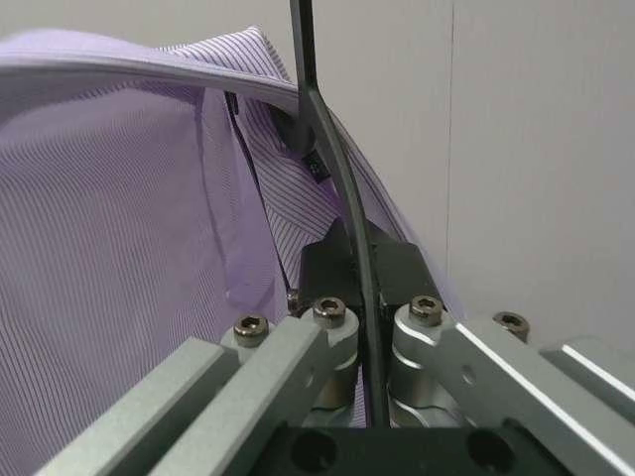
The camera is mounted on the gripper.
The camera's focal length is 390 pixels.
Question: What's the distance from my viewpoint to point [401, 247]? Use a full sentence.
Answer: The distance between the lens and point [401, 247] is 15.7 centimeters.

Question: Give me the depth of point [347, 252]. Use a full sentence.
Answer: Along the camera's viewing axis, point [347, 252] is 15.7 centimeters out.

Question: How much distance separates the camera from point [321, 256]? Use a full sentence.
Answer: Along the camera's viewing axis, point [321, 256] is 15.4 centimeters out.

